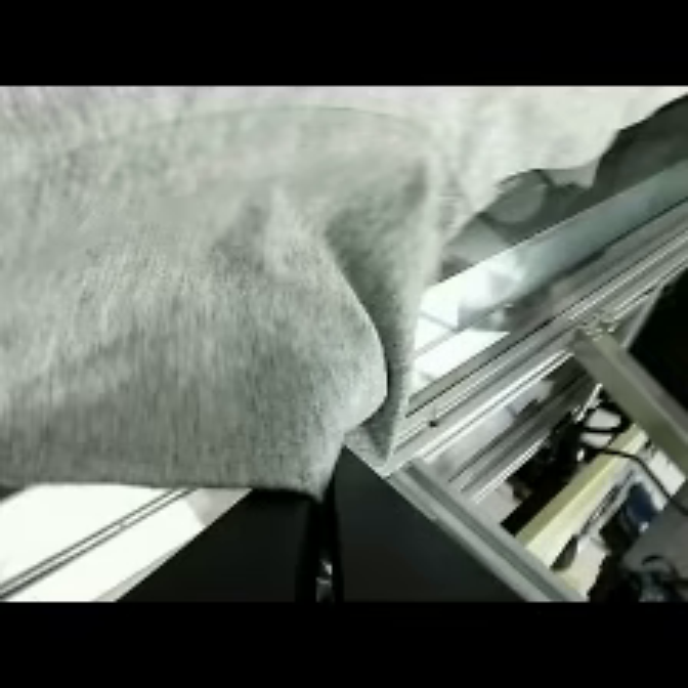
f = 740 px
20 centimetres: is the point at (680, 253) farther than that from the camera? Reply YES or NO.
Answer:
YES.
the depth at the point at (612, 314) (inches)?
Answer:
19.0 inches.
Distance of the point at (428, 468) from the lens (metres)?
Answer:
0.352 metres.
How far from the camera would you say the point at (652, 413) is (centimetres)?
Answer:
40.6 centimetres.
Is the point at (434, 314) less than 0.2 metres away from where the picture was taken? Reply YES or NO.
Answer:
NO.
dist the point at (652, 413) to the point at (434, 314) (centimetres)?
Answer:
17.1 centimetres.
